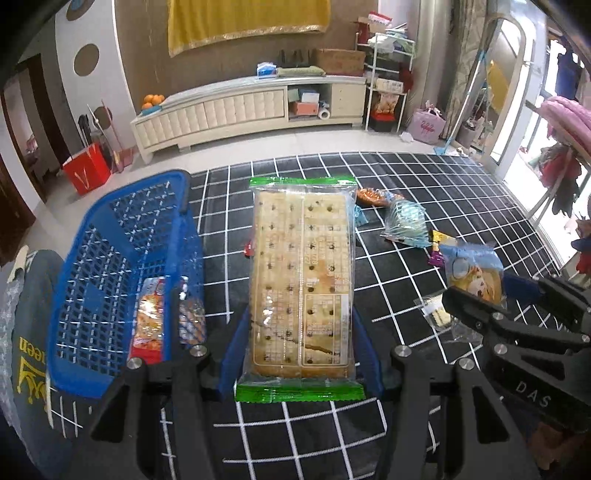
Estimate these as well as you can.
From the camera's viewpoint, the farther of the blue basket seen at <110, 236> and the cracker packet seen at <301, 281> is the blue basket.
The distance from the camera to pixel <350, 353> is 10 cm.
The distance between the lens and pixel <159, 134> is 124 cm.
The difference in camera distance, pixel <188, 144> minus pixel <126, 324>, is 113 cm.
Straight-line distance, the cracker packet seen at <301, 281> to the blue basket seen at <110, 236>: 32 cm.
Of pixel <206, 332> and pixel <223, 215>, the camera is farther from pixel <223, 215>.
From the lens, pixel <283, 304> is about 11 cm away.
